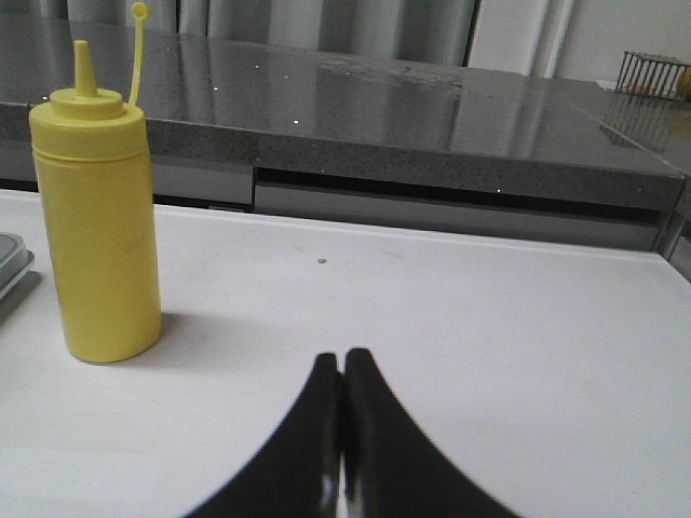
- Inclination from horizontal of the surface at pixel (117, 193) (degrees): 88
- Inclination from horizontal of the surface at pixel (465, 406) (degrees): 0
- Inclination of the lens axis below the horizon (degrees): 29
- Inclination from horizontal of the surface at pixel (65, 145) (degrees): 84
